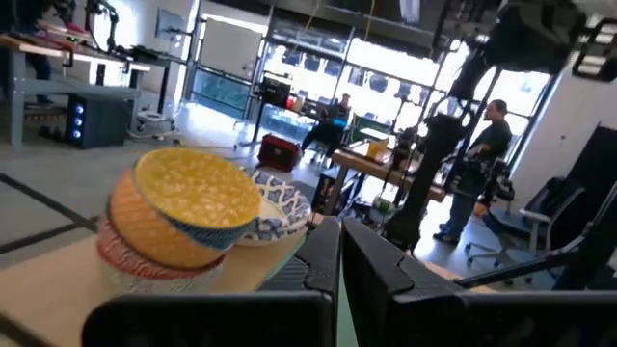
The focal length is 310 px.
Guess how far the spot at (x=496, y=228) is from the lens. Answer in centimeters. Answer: 260.1 cm.
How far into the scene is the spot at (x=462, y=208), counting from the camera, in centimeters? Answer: Approximately 294.9 cm.
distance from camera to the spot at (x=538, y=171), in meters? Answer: Roughly 3.309 m from the viewpoint.
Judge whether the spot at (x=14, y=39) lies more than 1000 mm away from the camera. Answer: Yes
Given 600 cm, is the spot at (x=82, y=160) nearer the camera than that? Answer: Yes
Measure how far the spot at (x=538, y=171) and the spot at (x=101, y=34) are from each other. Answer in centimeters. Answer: Close to 501.8 cm.
